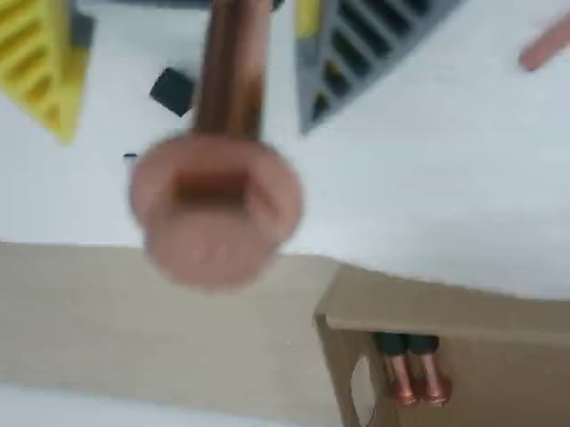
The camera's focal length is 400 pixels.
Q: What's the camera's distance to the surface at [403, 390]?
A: 26.1 cm
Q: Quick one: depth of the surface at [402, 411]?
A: 28.2 cm
